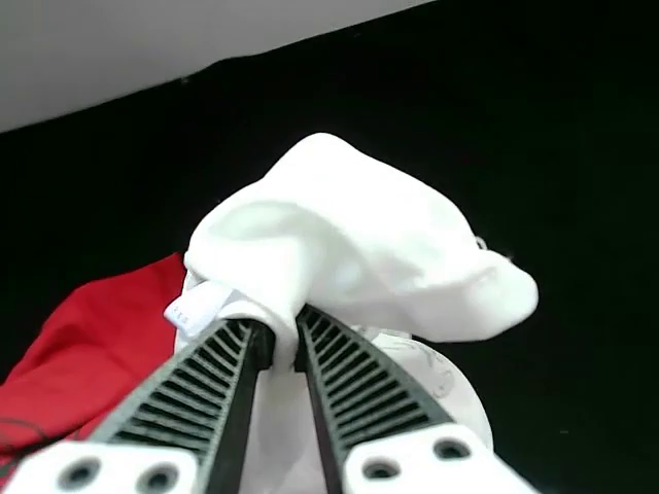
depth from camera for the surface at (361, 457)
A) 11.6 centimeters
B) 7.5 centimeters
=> B
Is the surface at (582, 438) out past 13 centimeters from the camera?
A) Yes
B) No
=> A
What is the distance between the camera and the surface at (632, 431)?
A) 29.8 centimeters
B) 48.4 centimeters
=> A
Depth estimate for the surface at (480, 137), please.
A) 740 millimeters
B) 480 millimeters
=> B
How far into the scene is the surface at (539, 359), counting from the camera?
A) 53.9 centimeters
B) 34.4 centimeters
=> B
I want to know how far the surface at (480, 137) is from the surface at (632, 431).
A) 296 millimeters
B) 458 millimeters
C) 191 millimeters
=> A
